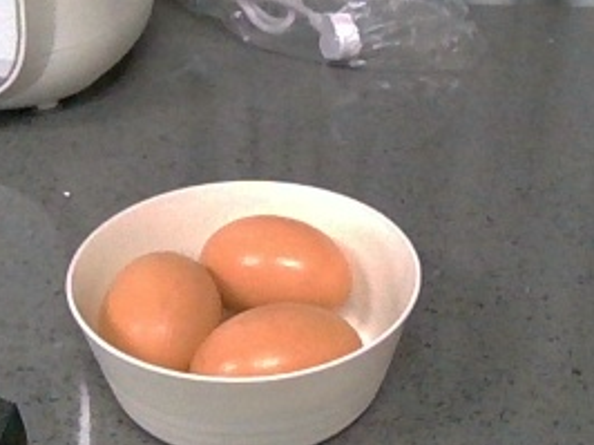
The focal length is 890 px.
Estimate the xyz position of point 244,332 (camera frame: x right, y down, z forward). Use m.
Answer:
(-0.016, 0.034, 0.280)

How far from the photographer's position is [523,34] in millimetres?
659

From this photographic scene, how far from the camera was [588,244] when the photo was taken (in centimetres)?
40.5

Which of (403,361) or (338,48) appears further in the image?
(338,48)

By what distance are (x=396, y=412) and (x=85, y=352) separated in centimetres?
12.0

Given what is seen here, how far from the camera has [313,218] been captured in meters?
0.347

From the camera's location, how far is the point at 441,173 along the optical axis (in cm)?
46.7

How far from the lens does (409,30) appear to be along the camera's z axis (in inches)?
23.55

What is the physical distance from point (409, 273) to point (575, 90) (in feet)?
1.014

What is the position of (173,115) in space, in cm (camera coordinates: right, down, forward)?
(-7.3, -6.3, 52.7)

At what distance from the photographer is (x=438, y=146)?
19.43 inches

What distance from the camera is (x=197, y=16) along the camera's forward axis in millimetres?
683

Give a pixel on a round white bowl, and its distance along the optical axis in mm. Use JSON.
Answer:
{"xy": [244, 396], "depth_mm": 260}

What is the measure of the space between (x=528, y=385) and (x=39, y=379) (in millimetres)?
178

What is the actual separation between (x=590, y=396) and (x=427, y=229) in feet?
0.407

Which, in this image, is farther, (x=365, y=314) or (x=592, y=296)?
(x=592, y=296)

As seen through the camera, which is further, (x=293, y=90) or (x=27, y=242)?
(x=293, y=90)

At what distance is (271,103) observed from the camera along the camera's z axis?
0.544m

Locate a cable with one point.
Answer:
(342, 34)
